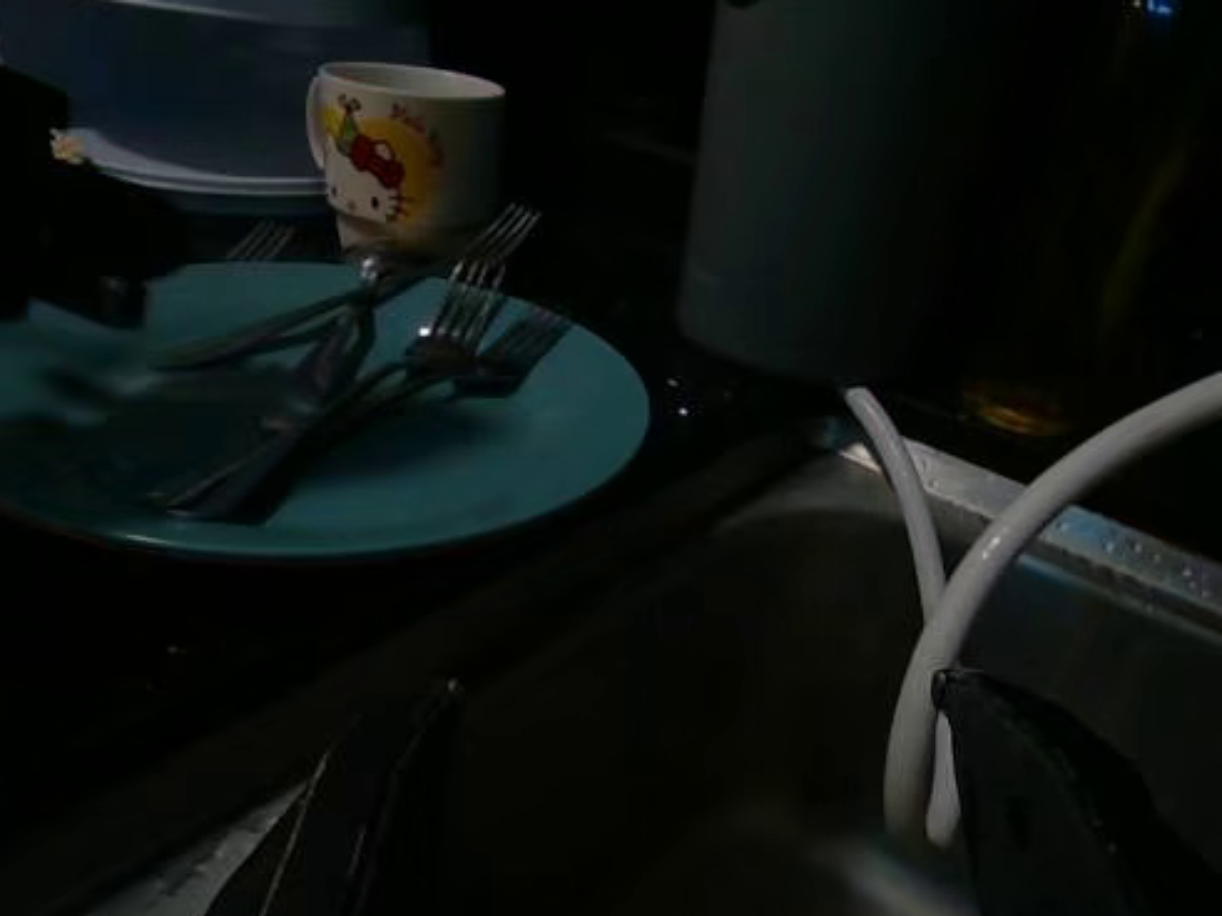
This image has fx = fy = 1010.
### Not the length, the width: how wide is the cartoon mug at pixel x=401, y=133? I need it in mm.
86 mm

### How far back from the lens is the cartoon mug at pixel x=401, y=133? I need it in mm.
436 mm

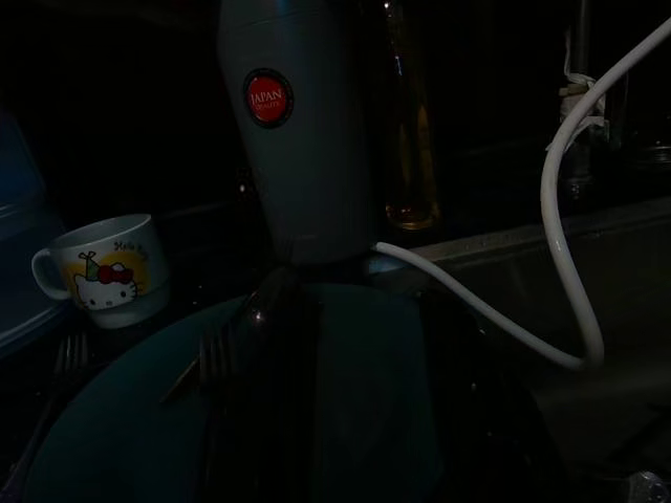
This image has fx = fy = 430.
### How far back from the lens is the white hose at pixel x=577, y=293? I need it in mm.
272 mm

